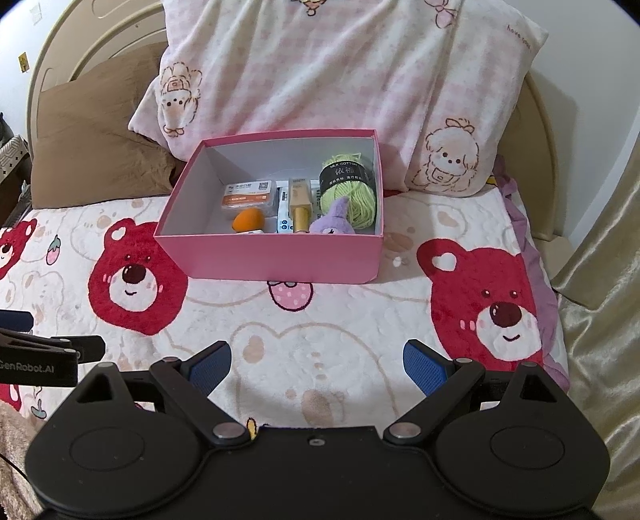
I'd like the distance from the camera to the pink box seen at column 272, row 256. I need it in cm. 35.3 cm or so.
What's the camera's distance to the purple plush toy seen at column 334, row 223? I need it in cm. Roughly 37.8 cm from the viewpoint.
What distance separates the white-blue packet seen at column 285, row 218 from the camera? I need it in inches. Somewhere near 17.3 in.
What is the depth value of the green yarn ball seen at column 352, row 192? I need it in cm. I'd estimate 38.9 cm.
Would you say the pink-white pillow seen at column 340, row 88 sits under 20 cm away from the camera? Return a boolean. false
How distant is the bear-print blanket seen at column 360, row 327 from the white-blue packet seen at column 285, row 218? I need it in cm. Roughly 19.7 cm in a straight line.
